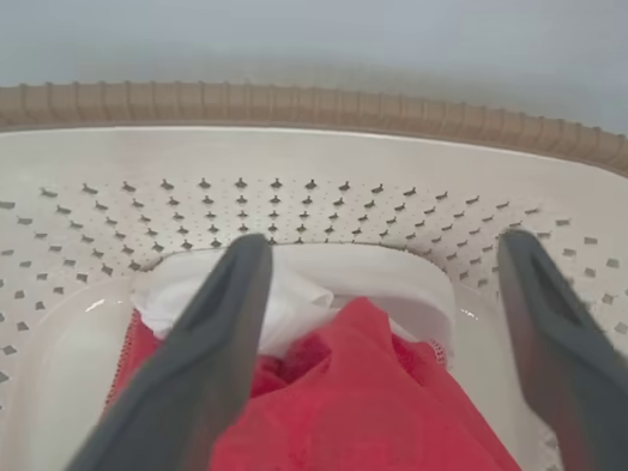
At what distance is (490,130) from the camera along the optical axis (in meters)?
0.173

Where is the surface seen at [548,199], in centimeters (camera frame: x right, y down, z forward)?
(7.6, -1.1, 18.3)

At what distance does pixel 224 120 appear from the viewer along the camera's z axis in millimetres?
181

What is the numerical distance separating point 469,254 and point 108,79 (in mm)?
152

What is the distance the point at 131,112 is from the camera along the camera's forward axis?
0.178 meters

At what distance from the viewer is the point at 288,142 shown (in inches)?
7.32

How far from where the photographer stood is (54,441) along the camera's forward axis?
10.64 inches

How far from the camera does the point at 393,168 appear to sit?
0.195 m

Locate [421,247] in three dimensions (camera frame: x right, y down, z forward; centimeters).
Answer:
(4.5, 0.5, 24.1)

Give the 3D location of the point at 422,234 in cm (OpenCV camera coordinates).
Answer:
(4.4, 0.0, 23.2)

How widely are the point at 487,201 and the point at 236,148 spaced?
8.8 centimetres

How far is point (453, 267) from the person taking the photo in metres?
0.250

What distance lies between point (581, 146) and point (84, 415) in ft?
0.774

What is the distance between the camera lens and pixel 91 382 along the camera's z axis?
10.99 inches

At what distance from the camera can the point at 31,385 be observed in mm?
273
